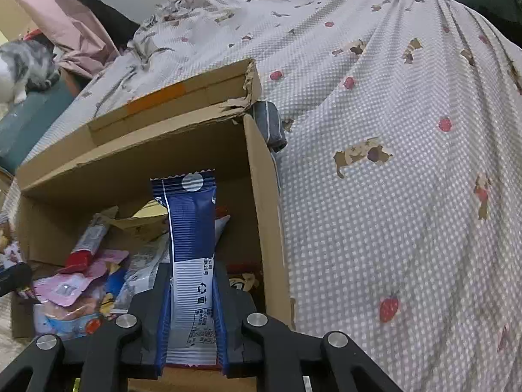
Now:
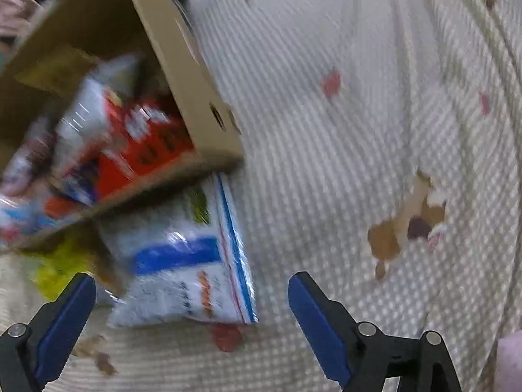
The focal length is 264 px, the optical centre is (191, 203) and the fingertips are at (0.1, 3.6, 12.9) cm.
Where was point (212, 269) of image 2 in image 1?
out of view
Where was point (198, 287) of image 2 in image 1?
out of view
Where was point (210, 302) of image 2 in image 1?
out of view
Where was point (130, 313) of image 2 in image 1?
out of view
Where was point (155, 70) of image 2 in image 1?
[238, 232]
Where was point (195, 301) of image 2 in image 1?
out of view
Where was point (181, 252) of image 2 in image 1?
out of view
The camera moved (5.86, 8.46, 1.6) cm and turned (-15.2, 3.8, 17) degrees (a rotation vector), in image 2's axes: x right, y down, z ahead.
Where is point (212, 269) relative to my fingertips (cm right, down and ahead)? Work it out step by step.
Same point in image 1: out of view, so can't triangulate
Estimated depth ≈ 16.3 cm
Right of the camera = (x - centre x) × depth / focal length = (212 - 191) × 16.3 / 264 = 1.3 cm
Down from the camera = (y - centre y) × depth / focal length = (269 - 203) × 16.3 / 264 = 4.1 cm
From the fingertips = (right, down, depth) - fingertips = (1.3, 4.1, 16.3) - (0.1, 3.6, 12.9) = (1.2, 0.5, 3.4) cm
Is that point where the fingertips would close? no
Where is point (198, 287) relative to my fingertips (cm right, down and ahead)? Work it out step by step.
Same point in image 1: out of view, so can't triangulate
Estimated depth ≈ 15.8 cm
Right of the camera ≈ 0.4 cm
Down from the camera ≈ 5.2 cm
From the fingertips = (right, down, depth) - fingertips = (0.4, 5.2, 15.8) - (0.1, 3.6, 12.9) = (0.3, 1.6, 2.9) cm
Is that point where the fingertips would close? no
